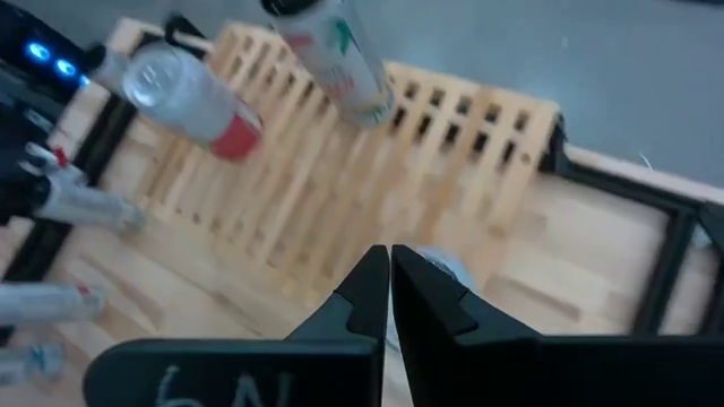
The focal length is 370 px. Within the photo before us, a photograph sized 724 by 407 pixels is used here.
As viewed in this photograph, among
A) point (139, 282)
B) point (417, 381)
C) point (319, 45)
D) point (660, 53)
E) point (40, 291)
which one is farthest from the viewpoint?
point (660, 53)

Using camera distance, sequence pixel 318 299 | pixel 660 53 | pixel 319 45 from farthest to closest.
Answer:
pixel 660 53 > pixel 318 299 > pixel 319 45

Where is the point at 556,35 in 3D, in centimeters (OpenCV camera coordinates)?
(73.7, -61.9, 136.7)

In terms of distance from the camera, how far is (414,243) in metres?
0.32

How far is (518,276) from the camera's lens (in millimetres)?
441

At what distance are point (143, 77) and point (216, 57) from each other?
17.0cm

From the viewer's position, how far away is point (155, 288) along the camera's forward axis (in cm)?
58.8

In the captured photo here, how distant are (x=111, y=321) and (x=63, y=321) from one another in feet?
0.20

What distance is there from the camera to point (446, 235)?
314 mm

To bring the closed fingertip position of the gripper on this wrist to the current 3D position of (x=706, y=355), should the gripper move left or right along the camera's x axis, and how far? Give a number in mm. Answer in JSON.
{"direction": "right", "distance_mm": 23}

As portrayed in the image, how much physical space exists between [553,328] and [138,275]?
2.028 ft

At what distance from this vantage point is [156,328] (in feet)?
1.87

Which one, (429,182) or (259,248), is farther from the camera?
(259,248)

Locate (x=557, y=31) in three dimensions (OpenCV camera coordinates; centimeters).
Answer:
(74.2, -63.7, 136.9)

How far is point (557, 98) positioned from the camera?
4.268ft

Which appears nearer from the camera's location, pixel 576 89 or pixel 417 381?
pixel 417 381

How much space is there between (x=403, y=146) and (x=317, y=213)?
0.339 feet

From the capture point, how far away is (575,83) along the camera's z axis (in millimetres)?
1298

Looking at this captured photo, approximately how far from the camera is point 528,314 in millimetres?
428

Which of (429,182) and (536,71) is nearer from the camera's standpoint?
(429,182)

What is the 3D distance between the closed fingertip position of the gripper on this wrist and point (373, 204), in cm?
23.2

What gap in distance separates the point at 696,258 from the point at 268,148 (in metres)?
0.47

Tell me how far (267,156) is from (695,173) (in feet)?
4.42

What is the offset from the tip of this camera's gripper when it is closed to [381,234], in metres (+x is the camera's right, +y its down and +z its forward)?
(0.009, 0.012, 0.221)

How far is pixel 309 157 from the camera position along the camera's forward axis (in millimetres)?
372

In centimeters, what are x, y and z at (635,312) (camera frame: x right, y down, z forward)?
(30.1, 12.3, 39.7)

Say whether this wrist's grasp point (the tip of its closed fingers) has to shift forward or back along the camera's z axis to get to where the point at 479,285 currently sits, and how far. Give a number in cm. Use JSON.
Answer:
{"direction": "forward", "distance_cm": 18.8}
